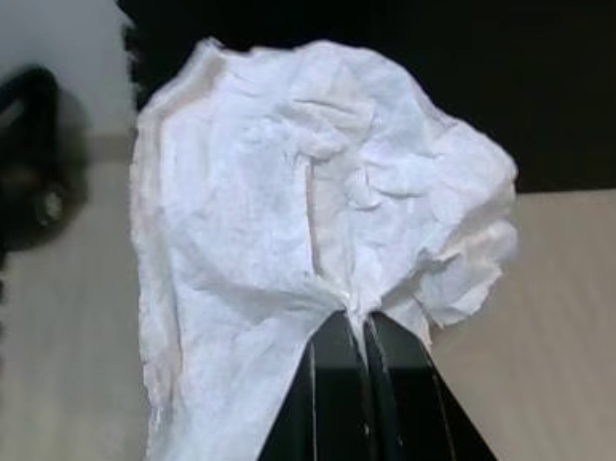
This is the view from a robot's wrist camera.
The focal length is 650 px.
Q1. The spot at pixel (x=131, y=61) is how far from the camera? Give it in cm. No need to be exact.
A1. 89 centimetres

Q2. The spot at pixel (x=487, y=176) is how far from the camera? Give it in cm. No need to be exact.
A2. 13 centimetres

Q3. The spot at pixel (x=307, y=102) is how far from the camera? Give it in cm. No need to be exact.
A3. 14 centimetres

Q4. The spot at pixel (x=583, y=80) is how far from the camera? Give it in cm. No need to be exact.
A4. 89 centimetres

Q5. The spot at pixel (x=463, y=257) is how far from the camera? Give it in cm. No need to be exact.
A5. 13 centimetres

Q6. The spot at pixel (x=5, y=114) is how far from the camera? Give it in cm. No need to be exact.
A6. 82 centimetres

